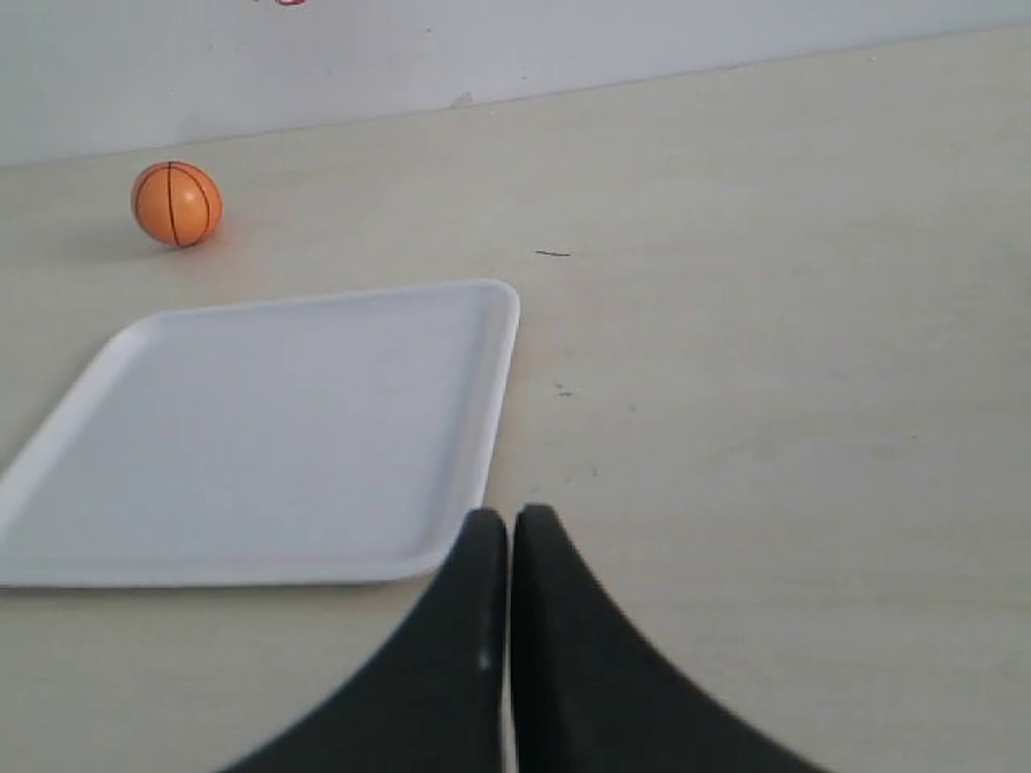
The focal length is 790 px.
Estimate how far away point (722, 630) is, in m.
0.27
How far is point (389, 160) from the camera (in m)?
0.62
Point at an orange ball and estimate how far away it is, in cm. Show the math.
Pixel: (178, 202)
Endpoints: (163, 242), (189, 165)
Size in the image = √((189 - 163)² + (242 - 165)²) = 81 px
Real size ≈ 5.7 cm
Distance = focal length × real size / size in the image = 790 × 5.7 / 81 = 55.6 cm
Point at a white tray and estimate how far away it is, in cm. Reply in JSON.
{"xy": [284, 442], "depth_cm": 39.8}
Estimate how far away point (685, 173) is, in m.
0.50
